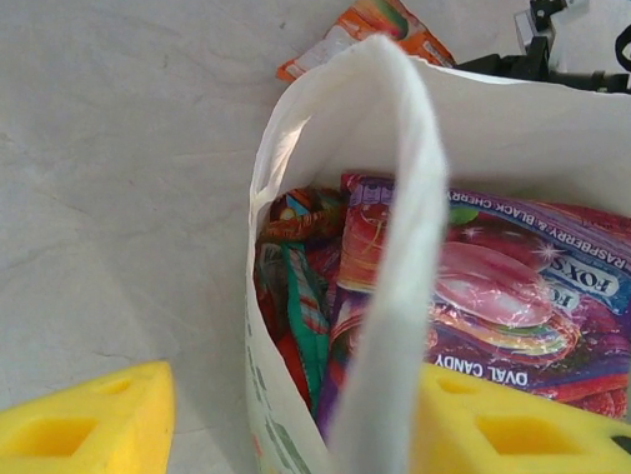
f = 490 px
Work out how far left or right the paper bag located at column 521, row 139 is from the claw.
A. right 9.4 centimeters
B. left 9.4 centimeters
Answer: A
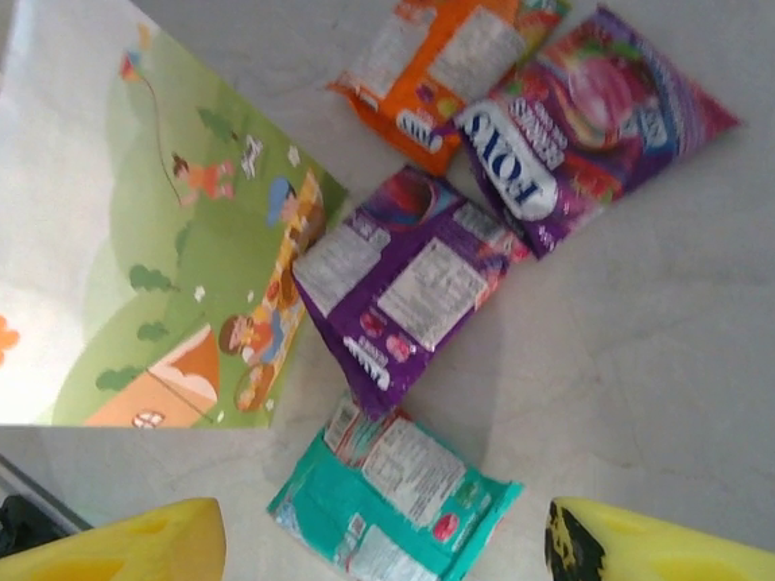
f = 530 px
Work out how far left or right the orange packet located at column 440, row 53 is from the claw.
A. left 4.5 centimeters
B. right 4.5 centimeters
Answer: B
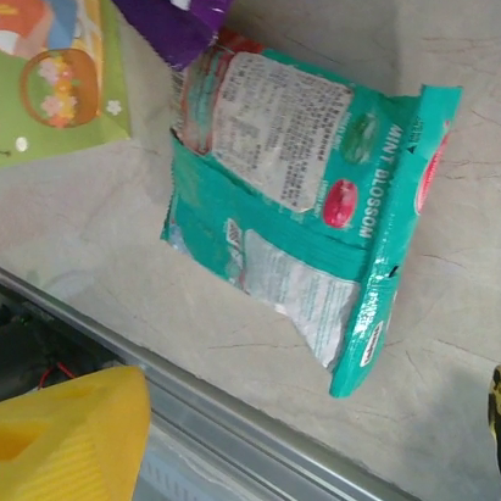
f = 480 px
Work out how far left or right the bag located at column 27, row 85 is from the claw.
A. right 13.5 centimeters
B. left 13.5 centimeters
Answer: B
